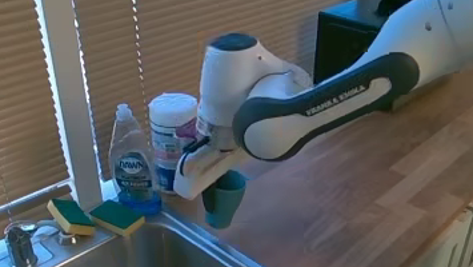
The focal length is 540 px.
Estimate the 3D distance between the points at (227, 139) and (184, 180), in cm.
9.6
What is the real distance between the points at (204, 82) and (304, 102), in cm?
18.4
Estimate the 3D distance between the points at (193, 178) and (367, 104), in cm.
30.3
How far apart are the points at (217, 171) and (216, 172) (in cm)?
0.4
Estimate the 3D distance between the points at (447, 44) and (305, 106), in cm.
18.9
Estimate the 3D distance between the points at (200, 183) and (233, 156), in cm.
9.6
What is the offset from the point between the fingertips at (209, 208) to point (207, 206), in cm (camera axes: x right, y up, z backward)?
-0.5, 0.6, 1.3
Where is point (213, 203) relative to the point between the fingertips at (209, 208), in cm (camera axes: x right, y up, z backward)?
0.8, 1.2, 2.5
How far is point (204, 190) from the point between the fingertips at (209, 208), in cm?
5.6
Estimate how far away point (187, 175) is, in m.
0.864
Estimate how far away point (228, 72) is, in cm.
79.5
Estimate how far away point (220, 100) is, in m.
0.823
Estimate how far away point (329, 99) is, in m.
0.701
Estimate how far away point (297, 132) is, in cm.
73.1
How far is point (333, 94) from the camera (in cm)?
69.8
